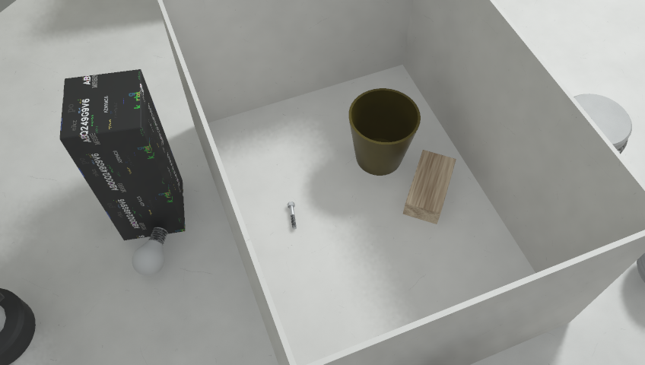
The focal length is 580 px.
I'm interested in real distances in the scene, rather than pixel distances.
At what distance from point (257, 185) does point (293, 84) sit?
0.148 meters

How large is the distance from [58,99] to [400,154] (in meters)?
0.461

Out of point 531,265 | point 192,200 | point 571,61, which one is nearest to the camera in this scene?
point 531,265

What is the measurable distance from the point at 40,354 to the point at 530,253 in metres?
0.527

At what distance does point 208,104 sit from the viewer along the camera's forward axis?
727 millimetres

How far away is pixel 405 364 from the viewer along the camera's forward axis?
0.472 metres

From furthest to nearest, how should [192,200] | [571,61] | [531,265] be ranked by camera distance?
[571,61], [192,200], [531,265]

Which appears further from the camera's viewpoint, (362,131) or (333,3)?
(362,131)

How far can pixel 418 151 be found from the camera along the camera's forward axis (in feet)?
2.395

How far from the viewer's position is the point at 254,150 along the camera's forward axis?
2.397 feet

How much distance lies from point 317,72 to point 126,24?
31.1 centimetres

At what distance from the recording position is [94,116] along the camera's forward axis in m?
0.515

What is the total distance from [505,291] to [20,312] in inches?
18.53

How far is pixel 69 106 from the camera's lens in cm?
52.1

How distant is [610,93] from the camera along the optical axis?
2.577 ft

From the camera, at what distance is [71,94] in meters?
0.528

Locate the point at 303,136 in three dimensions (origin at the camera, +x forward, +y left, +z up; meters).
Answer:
(0.743, 0.025, 0.059)

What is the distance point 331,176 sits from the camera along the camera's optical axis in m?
0.710

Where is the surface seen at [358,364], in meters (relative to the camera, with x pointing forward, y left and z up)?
(0.411, -0.025, -0.128)

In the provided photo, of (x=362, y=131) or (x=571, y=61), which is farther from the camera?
(x=571, y=61)

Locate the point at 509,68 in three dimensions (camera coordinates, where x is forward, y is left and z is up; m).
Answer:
(0.564, -0.181, 0.111)

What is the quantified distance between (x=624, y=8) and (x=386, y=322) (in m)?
0.619

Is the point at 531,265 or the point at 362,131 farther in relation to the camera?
the point at 362,131
